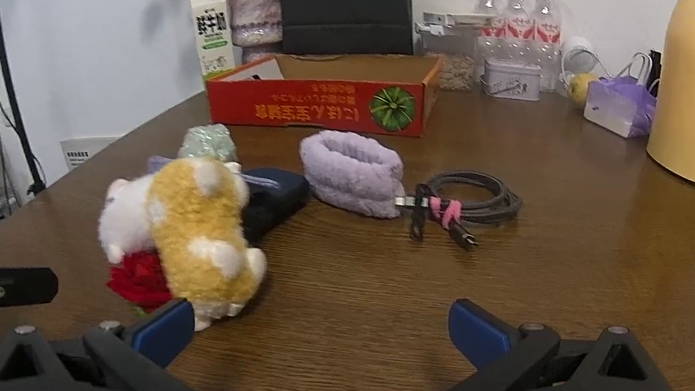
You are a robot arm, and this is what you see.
<question>Someone wants to drag the plush toy at pixel [197, 199] to the purple headband at pixel [358, 175]. Do they drag it right or left in the picture?</question>
<answer>Right</answer>
<question>Looking at the gripper camera image, is the purple headband at pixel [358, 175] wider than 0.05 m?</question>
<answer>Yep</answer>
<question>Left or right: which way does the red fabric rose at pixel [138, 280] travel to reach the red cardboard box at pixel [375, 95] in this shot?</question>
<answer>Right</answer>
